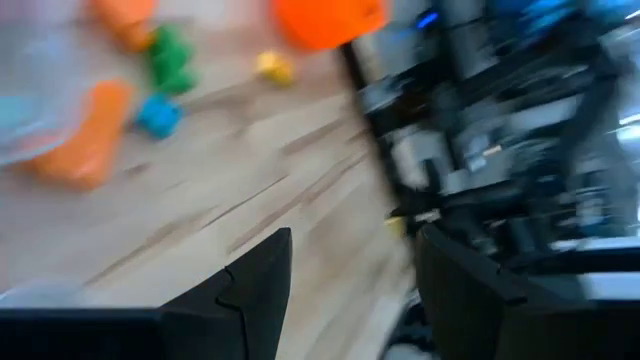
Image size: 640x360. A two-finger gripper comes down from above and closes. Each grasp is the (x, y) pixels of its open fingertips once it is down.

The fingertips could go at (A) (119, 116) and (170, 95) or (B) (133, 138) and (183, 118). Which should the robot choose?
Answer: B

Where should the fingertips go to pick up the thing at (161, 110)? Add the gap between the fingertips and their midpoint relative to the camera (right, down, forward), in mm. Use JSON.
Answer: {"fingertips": [[133, 87], [173, 151]], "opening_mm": 72, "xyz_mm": [-173, -64, 329]}

